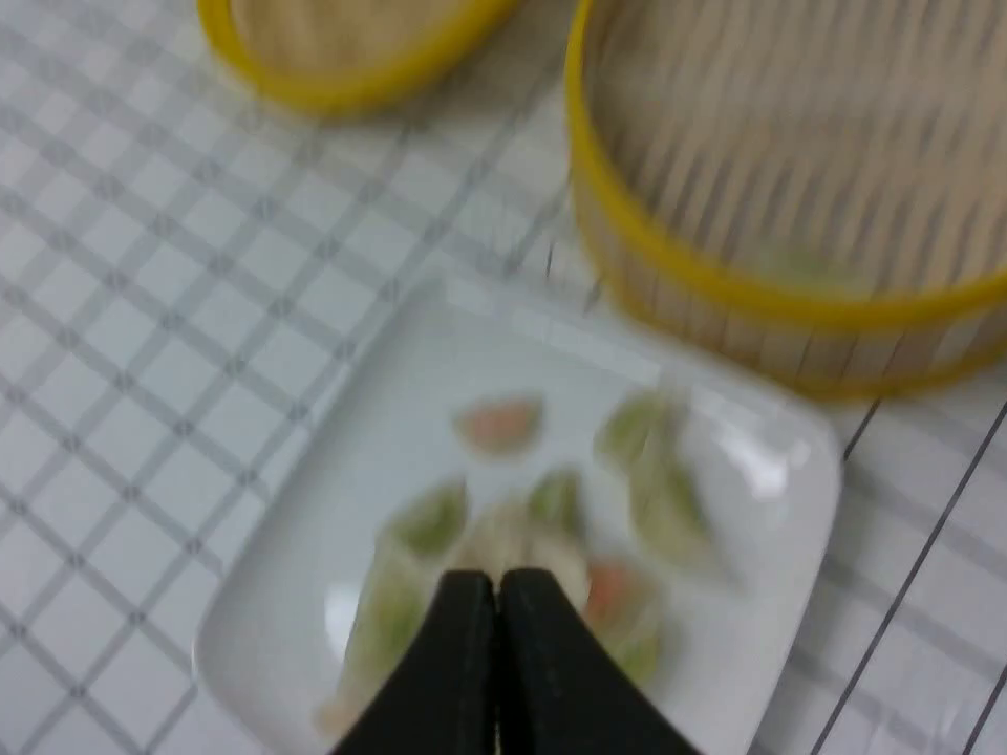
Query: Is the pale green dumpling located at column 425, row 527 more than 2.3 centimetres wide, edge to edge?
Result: Yes.
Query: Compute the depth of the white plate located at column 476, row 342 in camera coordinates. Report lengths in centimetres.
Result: 49.7 centimetres.
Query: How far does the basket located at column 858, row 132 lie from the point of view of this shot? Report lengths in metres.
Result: 0.467 metres.
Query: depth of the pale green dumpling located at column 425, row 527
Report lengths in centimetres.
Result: 45.5 centimetres.
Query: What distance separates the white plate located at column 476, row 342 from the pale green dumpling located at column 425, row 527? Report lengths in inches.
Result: 4.1 inches.
